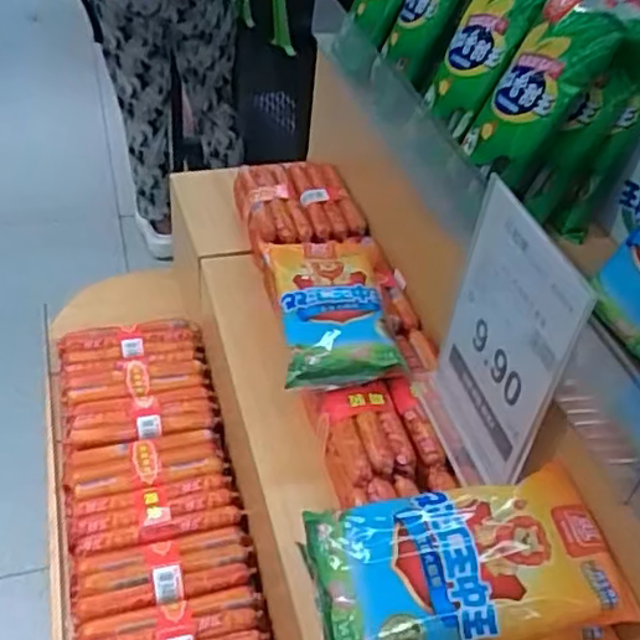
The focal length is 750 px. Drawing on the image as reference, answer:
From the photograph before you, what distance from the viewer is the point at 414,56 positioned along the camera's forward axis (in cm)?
83.3

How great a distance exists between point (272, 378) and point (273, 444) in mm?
79

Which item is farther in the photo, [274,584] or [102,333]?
[102,333]

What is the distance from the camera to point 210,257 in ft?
3.15

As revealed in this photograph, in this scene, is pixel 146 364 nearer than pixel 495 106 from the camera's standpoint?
No

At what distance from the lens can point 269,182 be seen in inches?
39.49

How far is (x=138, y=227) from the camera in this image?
2.67m

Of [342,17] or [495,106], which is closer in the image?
[495,106]

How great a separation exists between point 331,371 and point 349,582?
23.5 cm

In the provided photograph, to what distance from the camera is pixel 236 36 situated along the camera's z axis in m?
2.29

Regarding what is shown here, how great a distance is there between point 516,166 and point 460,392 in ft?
0.67

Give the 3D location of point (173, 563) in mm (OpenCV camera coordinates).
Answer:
(-143, 238, 738)

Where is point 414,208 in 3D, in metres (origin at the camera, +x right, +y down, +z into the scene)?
(0.131, -0.153, 1.035)

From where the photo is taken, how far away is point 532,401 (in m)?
0.55

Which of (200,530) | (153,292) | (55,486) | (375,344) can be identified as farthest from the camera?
(153,292)

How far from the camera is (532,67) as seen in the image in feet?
2.07

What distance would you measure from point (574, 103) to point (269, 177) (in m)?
0.48

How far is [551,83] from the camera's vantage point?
602 mm

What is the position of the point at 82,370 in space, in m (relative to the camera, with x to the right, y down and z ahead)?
(-0.297, 0.063, 0.948)

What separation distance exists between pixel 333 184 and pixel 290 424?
0.37 meters

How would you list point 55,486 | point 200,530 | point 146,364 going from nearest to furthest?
point 200,530 < point 55,486 < point 146,364

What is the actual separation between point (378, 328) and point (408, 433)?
0.349ft

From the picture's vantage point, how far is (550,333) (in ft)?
1.72
